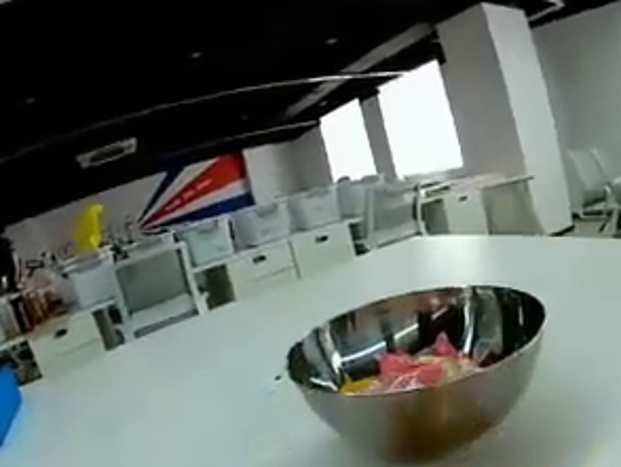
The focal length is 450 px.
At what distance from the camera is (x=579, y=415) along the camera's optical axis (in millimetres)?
275

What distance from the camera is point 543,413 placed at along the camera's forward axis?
0.30m

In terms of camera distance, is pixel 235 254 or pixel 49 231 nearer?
pixel 235 254

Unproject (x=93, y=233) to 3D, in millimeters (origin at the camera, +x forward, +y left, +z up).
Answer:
(2196, 1163, 42)

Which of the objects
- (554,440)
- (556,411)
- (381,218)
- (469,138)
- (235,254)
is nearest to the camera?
(554,440)

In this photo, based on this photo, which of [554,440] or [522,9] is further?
[522,9]

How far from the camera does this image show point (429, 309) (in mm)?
394

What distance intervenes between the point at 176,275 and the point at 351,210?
116.8cm

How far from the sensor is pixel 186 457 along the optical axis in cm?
39.0

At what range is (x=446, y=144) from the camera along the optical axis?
506.0 centimetres

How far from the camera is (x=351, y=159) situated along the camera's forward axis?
244.06 inches

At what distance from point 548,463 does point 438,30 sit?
4.96 m

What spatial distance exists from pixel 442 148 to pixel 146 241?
387.1 cm

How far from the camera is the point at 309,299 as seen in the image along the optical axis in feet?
3.00

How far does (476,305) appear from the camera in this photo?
0.37 metres

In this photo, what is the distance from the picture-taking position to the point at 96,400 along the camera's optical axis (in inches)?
25.25

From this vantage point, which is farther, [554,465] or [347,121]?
[347,121]

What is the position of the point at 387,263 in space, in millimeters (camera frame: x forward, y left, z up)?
(1065, -186, -70)

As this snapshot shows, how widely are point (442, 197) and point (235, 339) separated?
2.50 metres

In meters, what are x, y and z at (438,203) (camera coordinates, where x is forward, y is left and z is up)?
(3.007, -0.877, 0.220)

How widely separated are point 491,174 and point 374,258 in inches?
139.89

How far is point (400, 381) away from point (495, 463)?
0.09m

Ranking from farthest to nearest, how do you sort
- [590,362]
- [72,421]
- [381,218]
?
[381,218], [72,421], [590,362]
